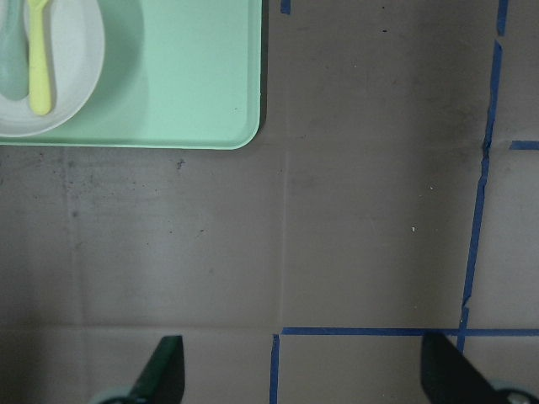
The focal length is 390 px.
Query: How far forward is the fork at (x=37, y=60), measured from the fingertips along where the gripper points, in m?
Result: 0.273 m
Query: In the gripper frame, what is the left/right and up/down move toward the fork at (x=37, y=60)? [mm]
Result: left: 264 mm, up: 183 mm
